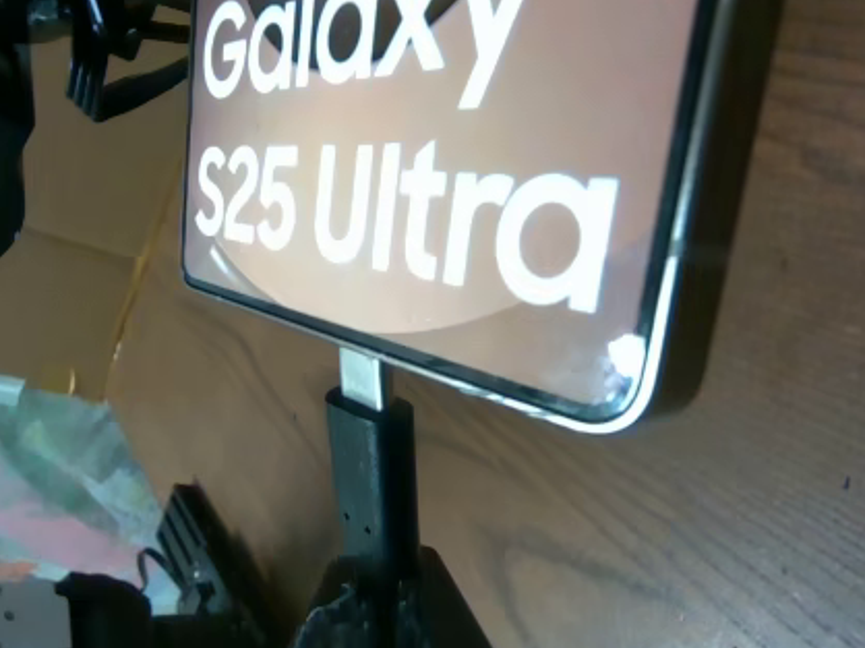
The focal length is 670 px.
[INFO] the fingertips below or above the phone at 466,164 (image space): below
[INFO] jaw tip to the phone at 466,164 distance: 6.5 cm
